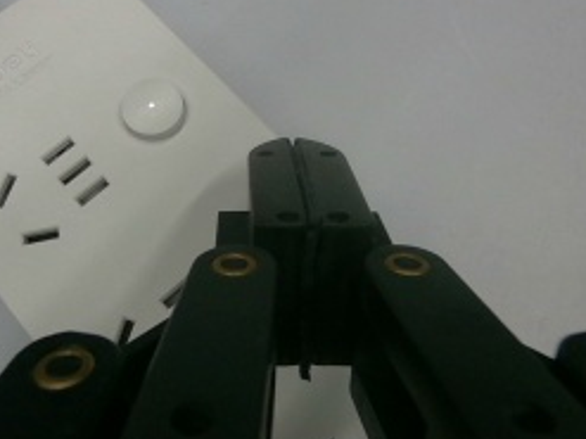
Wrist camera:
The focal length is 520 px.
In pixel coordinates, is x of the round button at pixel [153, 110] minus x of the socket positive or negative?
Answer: Positive.
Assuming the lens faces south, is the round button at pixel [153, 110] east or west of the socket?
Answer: West.
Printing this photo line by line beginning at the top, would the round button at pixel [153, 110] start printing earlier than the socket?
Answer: Yes.
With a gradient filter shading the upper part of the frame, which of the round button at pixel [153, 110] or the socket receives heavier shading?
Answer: The round button.
